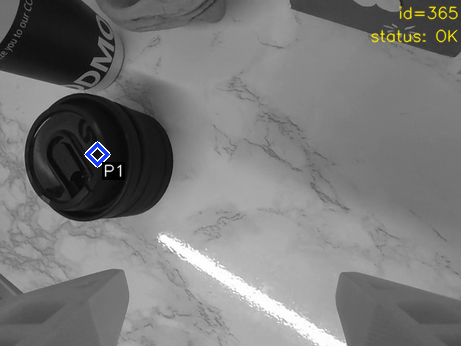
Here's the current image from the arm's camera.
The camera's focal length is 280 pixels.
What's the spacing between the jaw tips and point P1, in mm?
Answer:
Around 128 mm
